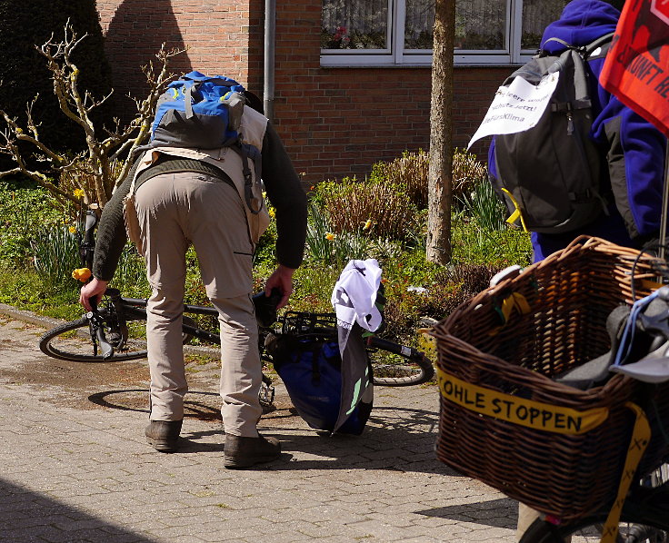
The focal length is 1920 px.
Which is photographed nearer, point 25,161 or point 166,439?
point 166,439

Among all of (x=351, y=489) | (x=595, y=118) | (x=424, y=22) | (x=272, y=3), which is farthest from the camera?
(x=424, y=22)

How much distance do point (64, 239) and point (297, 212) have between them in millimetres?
7022

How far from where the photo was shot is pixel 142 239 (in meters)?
9.22

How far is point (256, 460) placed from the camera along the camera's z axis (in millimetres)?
9024

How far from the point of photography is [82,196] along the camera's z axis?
60.8 ft

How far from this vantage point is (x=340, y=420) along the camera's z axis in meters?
9.46

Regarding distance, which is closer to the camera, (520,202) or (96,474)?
(520,202)

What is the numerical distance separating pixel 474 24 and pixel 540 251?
64.0 ft

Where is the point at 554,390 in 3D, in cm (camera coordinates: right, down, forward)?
(51, 28, 448)

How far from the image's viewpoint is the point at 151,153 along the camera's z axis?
9.06m

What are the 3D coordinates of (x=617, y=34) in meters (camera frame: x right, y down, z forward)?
(0.82, -0.69, 5.56)

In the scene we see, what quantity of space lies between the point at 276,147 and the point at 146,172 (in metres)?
0.64

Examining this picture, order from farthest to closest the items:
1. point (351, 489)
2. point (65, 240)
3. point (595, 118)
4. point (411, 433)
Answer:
1. point (65, 240)
2. point (411, 433)
3. point (351, 489)
4. point (595, 118)

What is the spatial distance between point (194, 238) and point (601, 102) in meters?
2.89

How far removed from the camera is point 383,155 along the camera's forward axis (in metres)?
24.5

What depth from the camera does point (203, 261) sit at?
8.96 meters

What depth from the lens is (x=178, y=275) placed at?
929cm

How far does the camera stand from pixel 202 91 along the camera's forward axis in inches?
355

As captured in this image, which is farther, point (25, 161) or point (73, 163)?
point (25, 161)

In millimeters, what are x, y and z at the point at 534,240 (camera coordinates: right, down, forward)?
(751, -118, 7190)

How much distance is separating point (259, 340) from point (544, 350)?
415 centimetres

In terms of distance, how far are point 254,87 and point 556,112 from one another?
1605 cm
